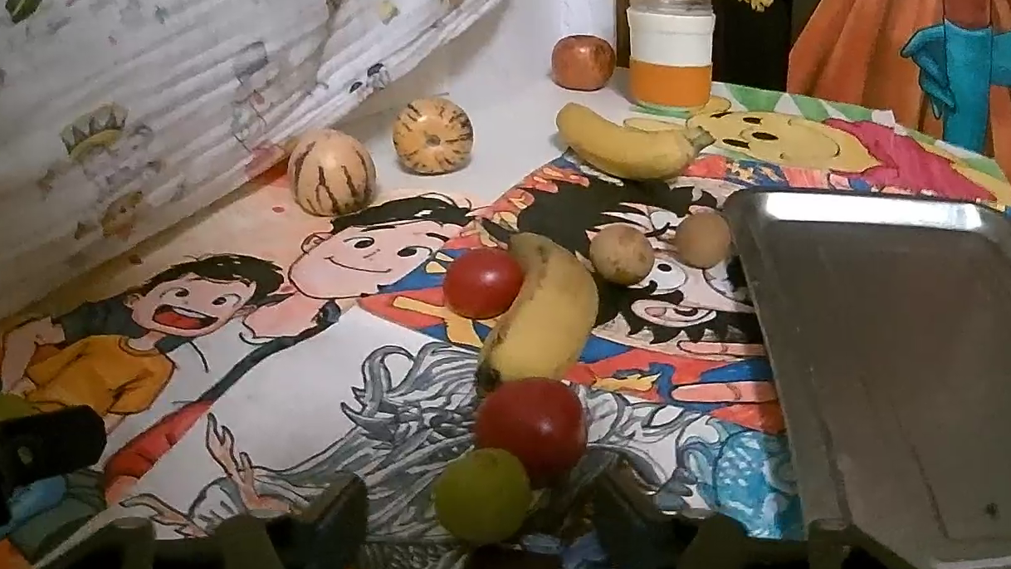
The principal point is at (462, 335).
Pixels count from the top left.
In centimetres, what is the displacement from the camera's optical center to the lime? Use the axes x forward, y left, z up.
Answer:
[15.3, -0.1, -3.9]
